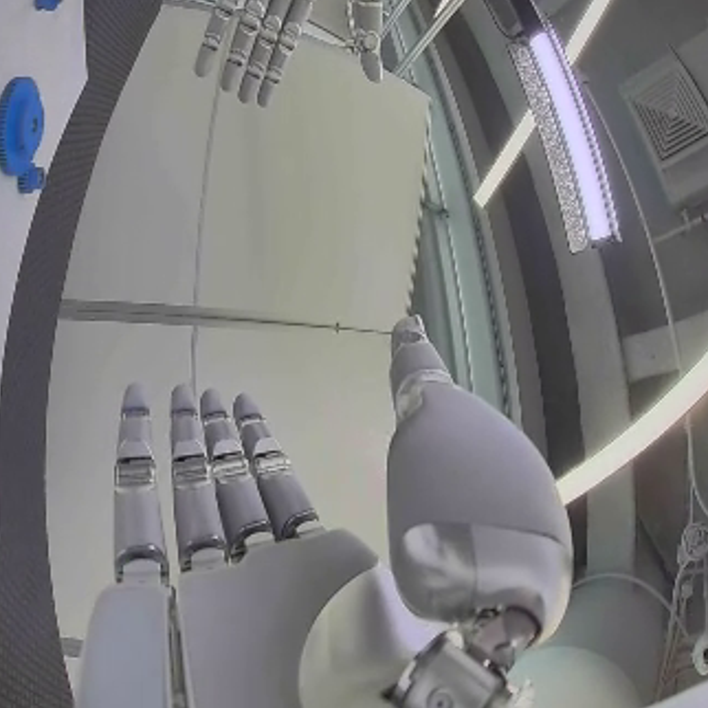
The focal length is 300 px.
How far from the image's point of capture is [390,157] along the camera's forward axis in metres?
1.09

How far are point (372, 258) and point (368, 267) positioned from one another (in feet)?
0.11

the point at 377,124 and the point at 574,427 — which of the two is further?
the point at 574,427

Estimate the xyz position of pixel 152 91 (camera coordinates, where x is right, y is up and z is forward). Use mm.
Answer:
(-614, 669, 652)

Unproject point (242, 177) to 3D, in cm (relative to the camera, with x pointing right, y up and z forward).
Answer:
(-36.0, 47.2, 86.9)

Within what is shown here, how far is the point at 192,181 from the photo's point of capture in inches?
31.38

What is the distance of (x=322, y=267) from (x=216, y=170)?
1.522 feet

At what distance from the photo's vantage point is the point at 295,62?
83.3 cm

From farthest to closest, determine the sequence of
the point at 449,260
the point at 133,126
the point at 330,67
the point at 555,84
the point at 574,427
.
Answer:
the point at 449,260
the point at 574,427
the point at 330,67
the point at 133,126
the point at 555,84

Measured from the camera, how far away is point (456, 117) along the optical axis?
175.2 centimetres

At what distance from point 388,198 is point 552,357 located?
4.658ft

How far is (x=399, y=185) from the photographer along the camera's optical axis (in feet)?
3.76

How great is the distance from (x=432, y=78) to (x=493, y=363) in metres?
1.79

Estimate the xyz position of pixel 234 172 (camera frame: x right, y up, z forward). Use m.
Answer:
(-0.386, 0.481, 0.853)

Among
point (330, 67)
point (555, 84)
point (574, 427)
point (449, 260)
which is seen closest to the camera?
point (555, 84)

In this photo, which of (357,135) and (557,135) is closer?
(557,135)

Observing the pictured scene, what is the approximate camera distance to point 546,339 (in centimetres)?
176.6

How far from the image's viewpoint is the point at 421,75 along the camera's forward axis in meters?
1.90

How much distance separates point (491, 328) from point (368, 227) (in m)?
1.29

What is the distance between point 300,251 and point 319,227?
10.4cm

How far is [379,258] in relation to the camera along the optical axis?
3.904 feet

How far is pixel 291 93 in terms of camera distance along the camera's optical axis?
0.86 meters
